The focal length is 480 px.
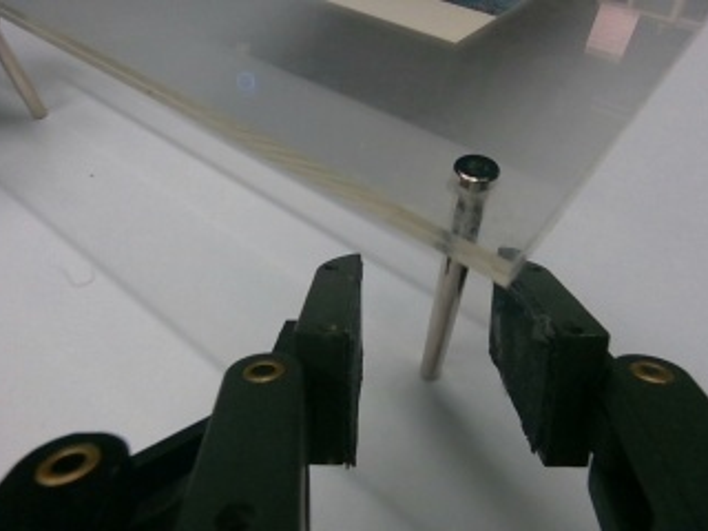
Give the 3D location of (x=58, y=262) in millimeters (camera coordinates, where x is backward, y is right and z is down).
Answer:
(-174, -103, -1)

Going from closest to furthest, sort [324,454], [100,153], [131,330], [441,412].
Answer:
[324,454]
[441,412]
[131,330]
[100,153]

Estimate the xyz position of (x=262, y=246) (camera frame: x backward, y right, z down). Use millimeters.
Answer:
(-166, -31, -6)

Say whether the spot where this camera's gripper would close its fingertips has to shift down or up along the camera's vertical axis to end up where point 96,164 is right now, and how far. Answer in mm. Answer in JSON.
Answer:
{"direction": "up", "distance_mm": 50}

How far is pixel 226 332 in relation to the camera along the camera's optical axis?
14.9 cm

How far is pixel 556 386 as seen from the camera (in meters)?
0.070

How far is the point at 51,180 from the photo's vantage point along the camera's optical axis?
7.88 inches

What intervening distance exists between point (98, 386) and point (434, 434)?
98 millimetres

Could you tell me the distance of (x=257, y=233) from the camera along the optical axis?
0.558ft

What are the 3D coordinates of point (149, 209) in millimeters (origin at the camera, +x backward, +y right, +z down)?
(-184, -76, -21)

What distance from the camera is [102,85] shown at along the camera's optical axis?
238 millimetres

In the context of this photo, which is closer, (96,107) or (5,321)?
(5,321)

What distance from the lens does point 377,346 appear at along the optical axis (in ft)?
0.459

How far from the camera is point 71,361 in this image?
0.150 meters

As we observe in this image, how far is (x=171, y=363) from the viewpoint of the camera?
0.145 m

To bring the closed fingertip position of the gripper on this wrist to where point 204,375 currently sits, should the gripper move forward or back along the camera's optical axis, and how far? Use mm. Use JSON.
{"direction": "forward", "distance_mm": 30}

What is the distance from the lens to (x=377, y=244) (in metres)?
0.161

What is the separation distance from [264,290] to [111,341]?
4.9 centimetres

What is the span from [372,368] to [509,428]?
1.57 inches

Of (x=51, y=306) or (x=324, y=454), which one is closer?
(x=324, y=454)

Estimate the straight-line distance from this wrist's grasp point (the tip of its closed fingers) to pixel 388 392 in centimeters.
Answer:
3.4

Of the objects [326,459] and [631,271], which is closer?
[326,459]

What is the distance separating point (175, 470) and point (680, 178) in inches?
6.96

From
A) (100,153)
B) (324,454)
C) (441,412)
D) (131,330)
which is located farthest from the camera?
(100,153)

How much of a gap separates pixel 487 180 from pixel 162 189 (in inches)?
5.79

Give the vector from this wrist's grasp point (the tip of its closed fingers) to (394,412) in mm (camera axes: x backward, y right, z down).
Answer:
(-17, -5, 31)

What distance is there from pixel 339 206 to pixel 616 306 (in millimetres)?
96
